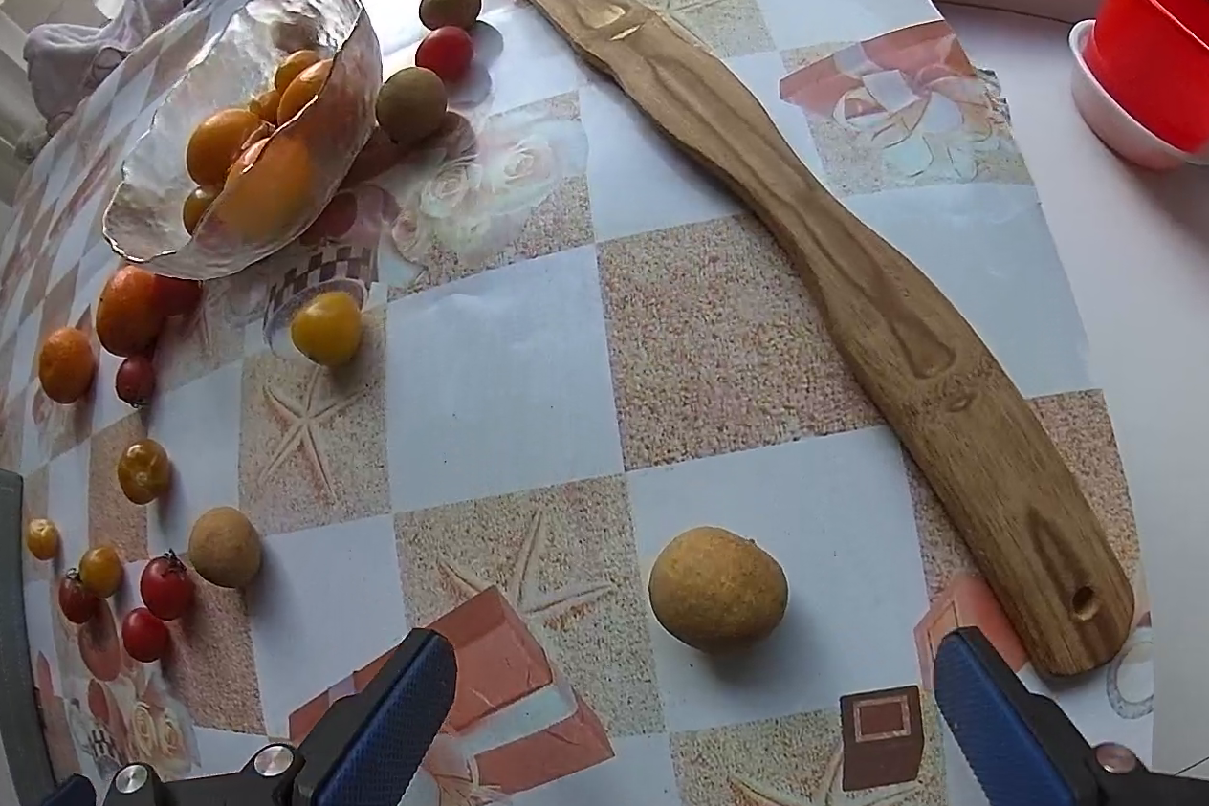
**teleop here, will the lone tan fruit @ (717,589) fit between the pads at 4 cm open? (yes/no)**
Yes.

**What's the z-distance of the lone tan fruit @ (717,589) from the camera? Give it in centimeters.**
11.1

